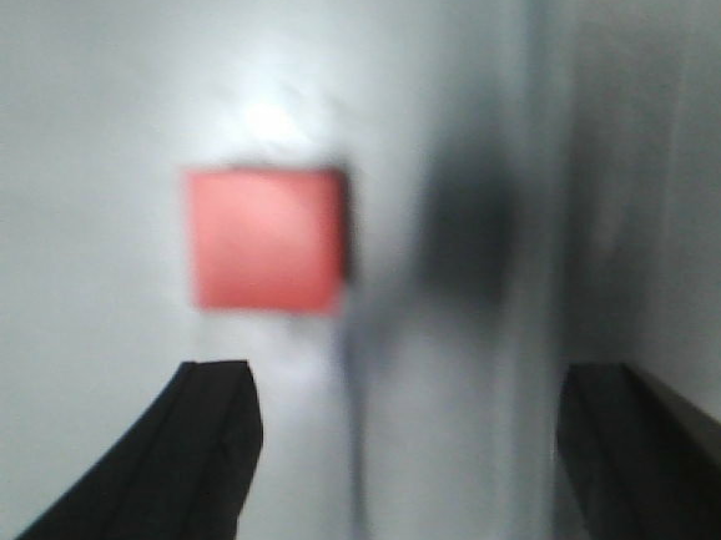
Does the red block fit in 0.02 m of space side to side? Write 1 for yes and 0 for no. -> 0
